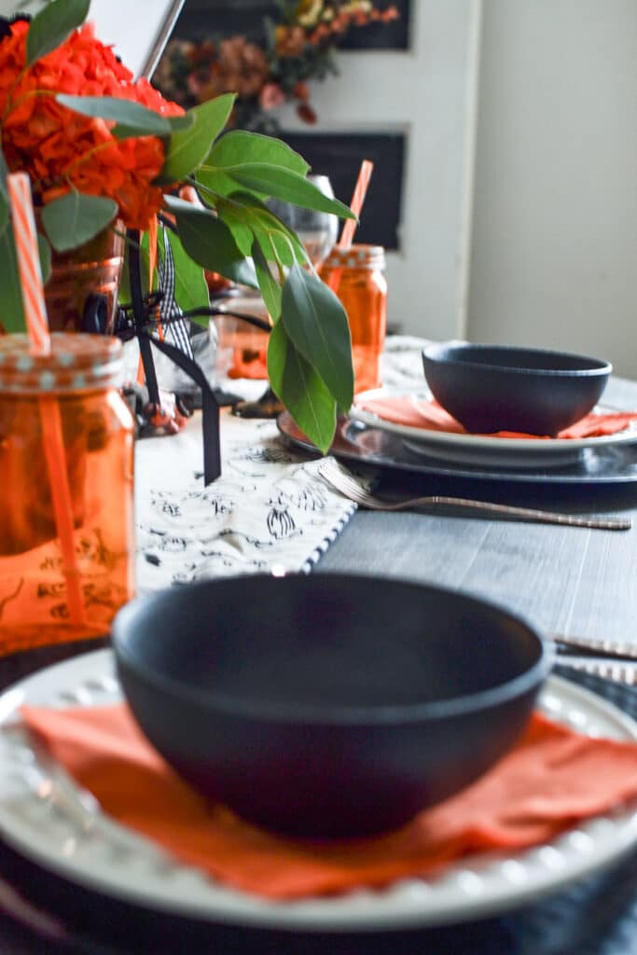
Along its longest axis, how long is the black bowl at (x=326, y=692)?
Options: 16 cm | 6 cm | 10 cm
16 cm
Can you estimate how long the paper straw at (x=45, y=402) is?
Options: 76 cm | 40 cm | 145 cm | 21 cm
21 cm
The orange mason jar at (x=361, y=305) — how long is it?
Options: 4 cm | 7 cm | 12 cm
12 cm
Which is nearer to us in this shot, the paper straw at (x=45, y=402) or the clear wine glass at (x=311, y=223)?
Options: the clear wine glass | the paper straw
the paper straw
